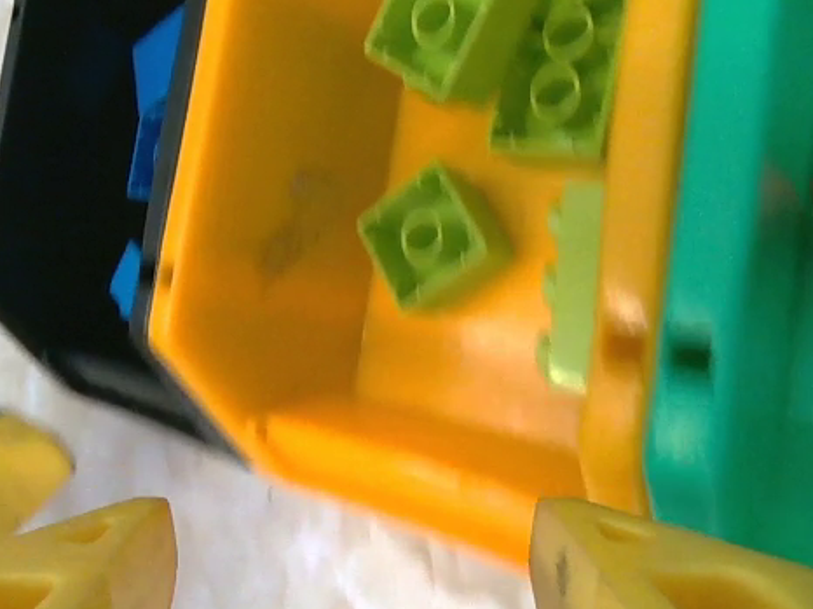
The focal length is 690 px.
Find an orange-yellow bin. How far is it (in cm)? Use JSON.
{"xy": [424, 417], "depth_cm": 20.6}
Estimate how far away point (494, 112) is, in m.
0.18
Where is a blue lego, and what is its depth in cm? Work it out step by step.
Location: (122, 273)
Edge pixels: (118, 310), (131, 241)
Apparent size = sqrt((131 - 118)**2 + (310 - 241)**2) = 70 px
Real size ~ 2.4 cm
Depth = focal length * real size / apparent size = 690 * 2.4 / 70 = 23.7 cm
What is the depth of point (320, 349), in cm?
21.3
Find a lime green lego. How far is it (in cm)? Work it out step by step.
Location: (437, 239)
Edge pixels: (381, 271), (486, 205)
Apparent size = sqrt((486 - 381)**2 + (271 - 205)**2) = 124 px
Real size ~ 3.5 cm
Depth = focal length * real size / apparent size = 690 * 3.5 / 124 = 19.5 cm
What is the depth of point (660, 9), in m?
0.11
